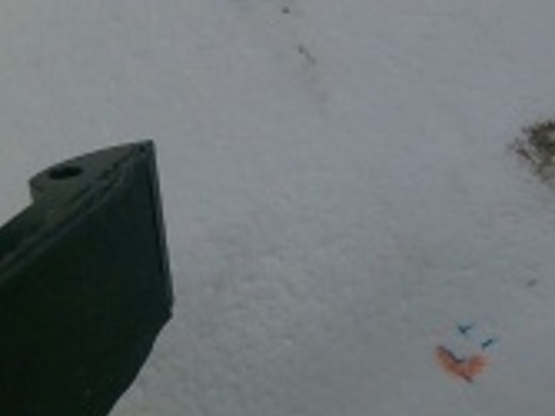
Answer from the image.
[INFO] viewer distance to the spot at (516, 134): 16 centimetres
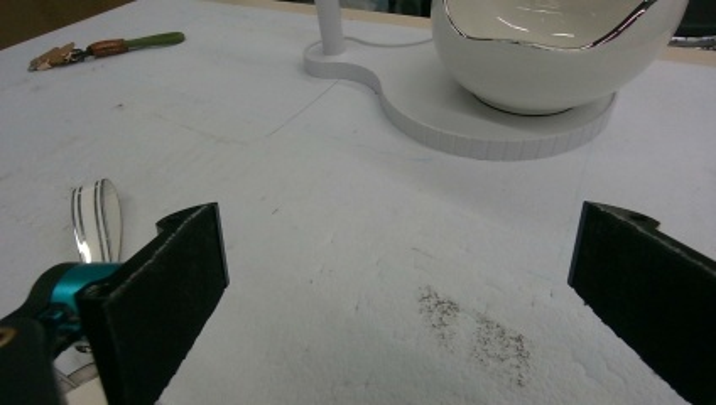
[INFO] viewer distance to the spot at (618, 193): 20 centimetres
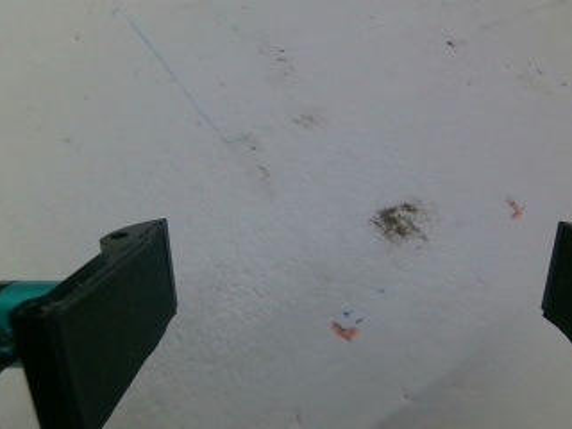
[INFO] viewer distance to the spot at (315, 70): 23 centimetres
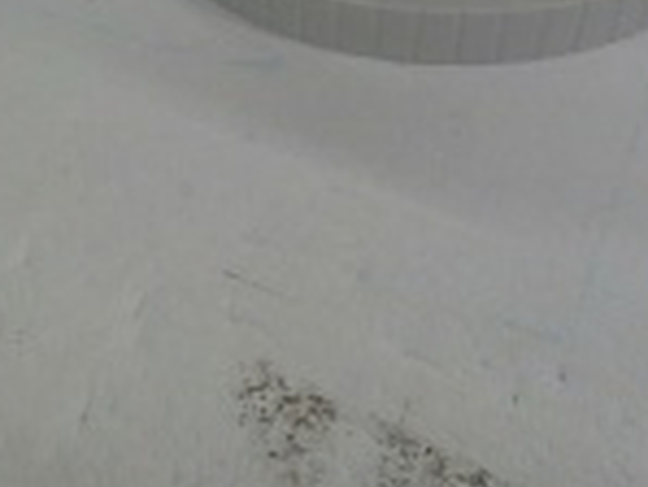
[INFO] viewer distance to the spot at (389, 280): 20 centimetres
